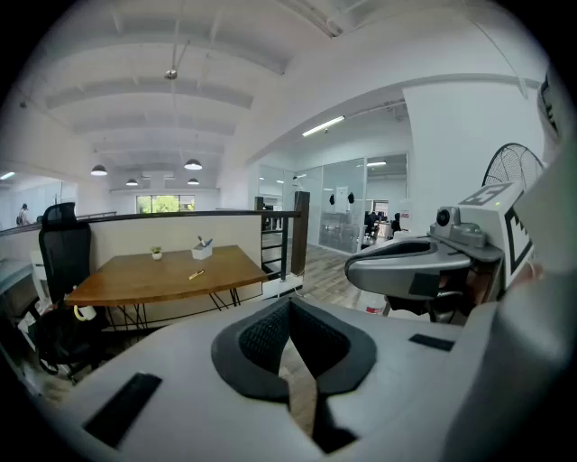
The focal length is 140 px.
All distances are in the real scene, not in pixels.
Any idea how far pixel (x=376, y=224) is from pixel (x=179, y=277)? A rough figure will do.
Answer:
~21 ft
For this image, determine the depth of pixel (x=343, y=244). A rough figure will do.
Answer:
~11 ft
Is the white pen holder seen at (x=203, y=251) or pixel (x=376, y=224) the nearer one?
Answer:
the white pen holder seen at (x=203, y=251)
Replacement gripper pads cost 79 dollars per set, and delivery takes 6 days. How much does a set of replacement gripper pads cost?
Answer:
79 dollars
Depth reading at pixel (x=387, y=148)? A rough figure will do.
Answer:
~7 ft
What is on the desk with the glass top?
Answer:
The desk with the small plant has a brown wooden top, not a glass one.
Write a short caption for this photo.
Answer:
Robot gripper's view of a bright, open office
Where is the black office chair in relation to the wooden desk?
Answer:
Next to it, on the left
